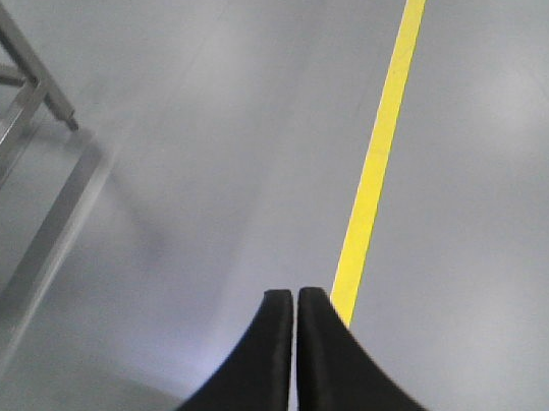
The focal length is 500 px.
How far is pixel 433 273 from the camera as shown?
43.41 inches

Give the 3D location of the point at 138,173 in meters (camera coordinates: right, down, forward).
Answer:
(-0.351, -0.083, 1.322)

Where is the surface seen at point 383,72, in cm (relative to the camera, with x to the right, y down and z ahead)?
(30.7, -37.5, 141.3)

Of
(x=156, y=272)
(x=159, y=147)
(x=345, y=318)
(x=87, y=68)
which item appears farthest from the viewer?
(x=87, y=68)

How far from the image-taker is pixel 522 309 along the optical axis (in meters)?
1.04

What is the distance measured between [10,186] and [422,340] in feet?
3.54

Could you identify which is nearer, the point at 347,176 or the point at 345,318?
the point at 345,318

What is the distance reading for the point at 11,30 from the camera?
113.8 cm

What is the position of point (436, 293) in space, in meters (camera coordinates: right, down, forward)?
(0.348, 0.189, 1.080)

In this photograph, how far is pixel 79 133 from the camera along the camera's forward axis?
140.8 cm

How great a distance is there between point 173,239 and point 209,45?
0.65m

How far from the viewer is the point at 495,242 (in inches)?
44.23

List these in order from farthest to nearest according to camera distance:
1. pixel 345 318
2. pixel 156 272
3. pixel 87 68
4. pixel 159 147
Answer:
pixel 87 68 > pixel 159 147 > pixel 156 272 > pixel 345 318

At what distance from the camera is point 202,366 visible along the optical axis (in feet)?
3.48

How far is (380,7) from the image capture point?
1.55 metres

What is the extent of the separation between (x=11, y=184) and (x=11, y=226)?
0.13m

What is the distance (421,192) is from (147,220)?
2.190ft

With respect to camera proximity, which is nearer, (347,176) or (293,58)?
(347,176)

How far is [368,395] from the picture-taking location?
89 mm

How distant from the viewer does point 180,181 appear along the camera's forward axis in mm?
1296

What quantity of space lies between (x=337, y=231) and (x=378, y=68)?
53.1 cm

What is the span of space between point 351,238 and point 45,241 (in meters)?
0.73

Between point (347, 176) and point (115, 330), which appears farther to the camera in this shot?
point (347, 176)
